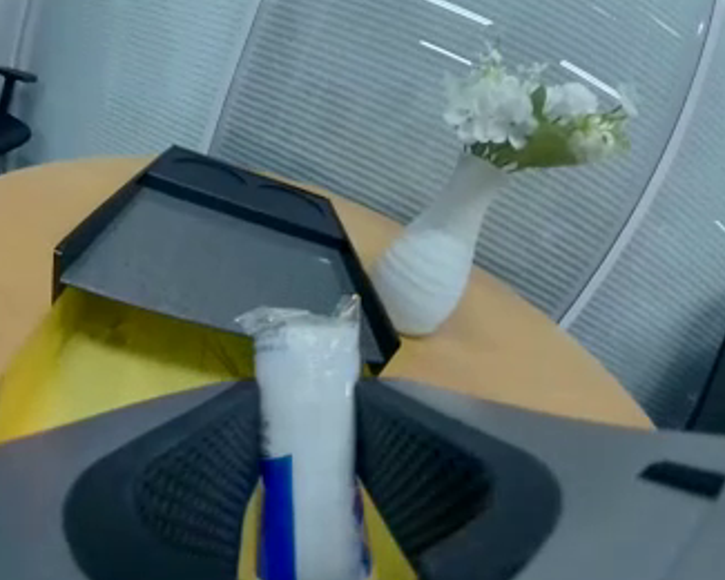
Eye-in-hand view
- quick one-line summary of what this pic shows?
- A gripper view of a wrapped white item held over a round wooden table, with a black and yellow container and a vase of flowers in an office-like room.
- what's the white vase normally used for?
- It's used to hold and display flowers.
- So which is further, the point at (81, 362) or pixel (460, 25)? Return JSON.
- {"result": "pixel (460, 25)"}
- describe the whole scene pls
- A gripper is holding a clear plastic-wrapped white item with a blue patch on it, above a round wooden table. On the table is an open black box-like object with a yellow part, next to a white vase of white flowers. Behind the table are glass panels with blinds, and part of a black chair shows at the left.
